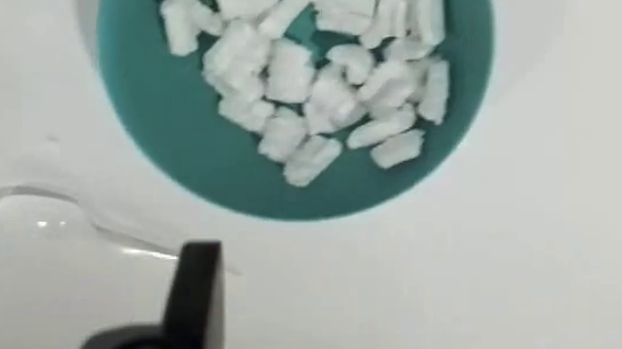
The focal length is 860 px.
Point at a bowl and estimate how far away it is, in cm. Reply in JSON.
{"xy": [197, 147], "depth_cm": 42.3}
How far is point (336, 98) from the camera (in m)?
0.433
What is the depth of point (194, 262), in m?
0.146
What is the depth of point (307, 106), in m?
0.439
